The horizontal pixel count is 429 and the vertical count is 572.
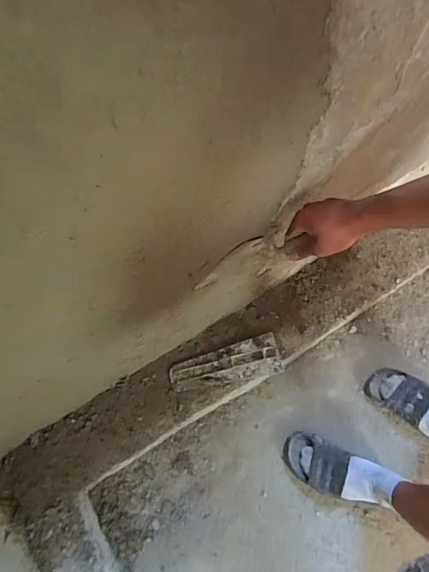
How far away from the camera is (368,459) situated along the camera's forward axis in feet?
3.532

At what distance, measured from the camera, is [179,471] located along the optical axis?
1.096 metres

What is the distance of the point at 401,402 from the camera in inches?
42.54

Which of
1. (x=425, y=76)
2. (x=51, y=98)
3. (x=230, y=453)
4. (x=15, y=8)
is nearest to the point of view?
(x=15, y=8)

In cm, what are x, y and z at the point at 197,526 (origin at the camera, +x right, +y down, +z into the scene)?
(-4.4, 60.2, 106.4)

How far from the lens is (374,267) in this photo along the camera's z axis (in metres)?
1.140

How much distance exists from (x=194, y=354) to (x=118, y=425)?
9.97 inches

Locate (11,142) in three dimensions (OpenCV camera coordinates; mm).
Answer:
(-129, -92, 255)

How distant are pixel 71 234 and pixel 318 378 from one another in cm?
93.7

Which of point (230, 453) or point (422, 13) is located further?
point (230, 453)

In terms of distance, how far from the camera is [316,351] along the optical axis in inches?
46.48

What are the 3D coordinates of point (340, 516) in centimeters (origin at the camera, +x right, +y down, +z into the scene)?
(32.1, 58.3, 107.7)

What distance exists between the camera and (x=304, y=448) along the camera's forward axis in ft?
3.595

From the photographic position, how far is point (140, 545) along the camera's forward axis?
1044mm

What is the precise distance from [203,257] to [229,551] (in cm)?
80.9

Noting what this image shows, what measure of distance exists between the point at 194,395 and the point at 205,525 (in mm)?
325

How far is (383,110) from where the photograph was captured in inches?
21.43

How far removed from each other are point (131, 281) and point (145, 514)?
2.509 ft

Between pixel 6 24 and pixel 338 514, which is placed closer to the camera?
pixel 6 24

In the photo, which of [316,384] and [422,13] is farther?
[316,384]

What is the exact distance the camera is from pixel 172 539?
1052 mm

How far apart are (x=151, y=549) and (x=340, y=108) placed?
1069 mm

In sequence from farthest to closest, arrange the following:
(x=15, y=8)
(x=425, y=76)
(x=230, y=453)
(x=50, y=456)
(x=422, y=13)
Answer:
(x=230, y=453) → (x=50, y=456) → (x=425, y=76) → (x=422, y=13) → (x=15, y=8)
